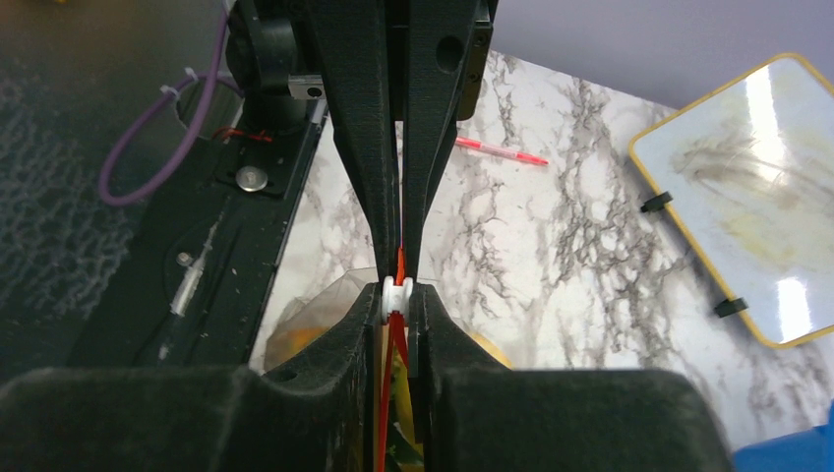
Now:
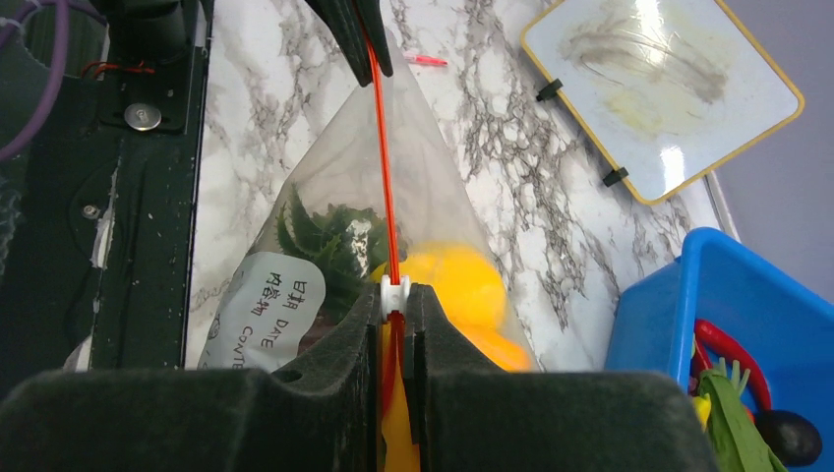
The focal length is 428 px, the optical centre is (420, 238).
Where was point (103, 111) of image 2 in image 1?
[220, 170]
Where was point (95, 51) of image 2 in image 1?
[228, 119]
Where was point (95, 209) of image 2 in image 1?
[189, 257]
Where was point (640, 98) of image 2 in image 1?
[766, 224]
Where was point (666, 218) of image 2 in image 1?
[795, 367]
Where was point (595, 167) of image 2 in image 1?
[705, 293]
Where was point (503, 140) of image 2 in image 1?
[599, 248]
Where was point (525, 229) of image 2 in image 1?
[615, 351]
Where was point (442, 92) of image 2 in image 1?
[539, 191]
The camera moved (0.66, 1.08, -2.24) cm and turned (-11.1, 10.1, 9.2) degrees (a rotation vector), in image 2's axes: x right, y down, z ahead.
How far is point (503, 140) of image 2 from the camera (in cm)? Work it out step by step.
Same point in image 1: (599, 248)
Lens distortion: small
Without the rotation = (599, 248) rotated by (11.1, -10.1, -9.2) degrees = (511, 144)
Parallax in x = 511 - 503 = 8 px, too small to triangulate
Depth ≈ 54.4 cm
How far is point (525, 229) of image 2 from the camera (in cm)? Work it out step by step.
Same point in image 1: (615, 351)
Lens distortion: small
Without the rotation = (615, 351) rotated by (11.1, -10.1, -9.2) degrees = (534, 238)
Parallax in x = 534 - 525 = 9 px, too small to triangulate
Depth ≈ 50.7 cm
